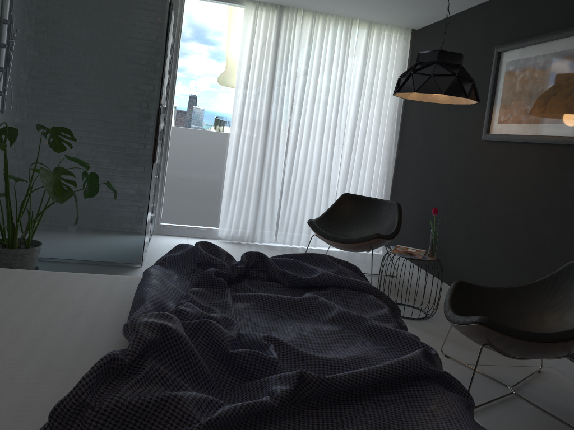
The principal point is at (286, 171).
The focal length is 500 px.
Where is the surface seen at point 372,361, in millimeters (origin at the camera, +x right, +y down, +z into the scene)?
(257, 576, 1491)

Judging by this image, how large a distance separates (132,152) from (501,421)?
117 inches

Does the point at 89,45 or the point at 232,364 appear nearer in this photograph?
the point at 232,364

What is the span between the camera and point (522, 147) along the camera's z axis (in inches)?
135

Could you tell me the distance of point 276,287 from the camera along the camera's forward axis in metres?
2.06

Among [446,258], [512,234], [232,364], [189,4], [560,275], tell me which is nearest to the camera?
[232,364]

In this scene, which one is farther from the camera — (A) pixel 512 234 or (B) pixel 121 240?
(B) pixel 121 240

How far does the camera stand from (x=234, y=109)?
200 inches

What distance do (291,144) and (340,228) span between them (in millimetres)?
1093

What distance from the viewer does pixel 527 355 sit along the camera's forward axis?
2.28 metres

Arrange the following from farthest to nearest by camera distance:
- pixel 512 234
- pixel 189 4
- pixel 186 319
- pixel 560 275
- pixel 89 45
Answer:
pixel 189 4, pixel 89 45, pixel 512 234, pixel 560 275, pixel 186 319

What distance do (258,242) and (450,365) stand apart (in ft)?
9.06

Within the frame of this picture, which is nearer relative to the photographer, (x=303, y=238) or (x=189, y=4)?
(x=189, y=4)

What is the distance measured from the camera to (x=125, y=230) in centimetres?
388

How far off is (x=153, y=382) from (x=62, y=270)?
2.83m

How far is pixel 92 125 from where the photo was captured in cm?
376

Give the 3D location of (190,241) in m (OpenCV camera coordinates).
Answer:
(-0.97, 0.71, 4.99)

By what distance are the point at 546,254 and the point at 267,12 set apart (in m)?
3.40

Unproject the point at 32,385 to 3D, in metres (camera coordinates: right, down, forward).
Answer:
(-0.67, 0.56, 1.30)

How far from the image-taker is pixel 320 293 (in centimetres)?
195

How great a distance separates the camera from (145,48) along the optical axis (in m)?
3.79

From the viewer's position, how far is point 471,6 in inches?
168

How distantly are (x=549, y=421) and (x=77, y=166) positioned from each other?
3.40m
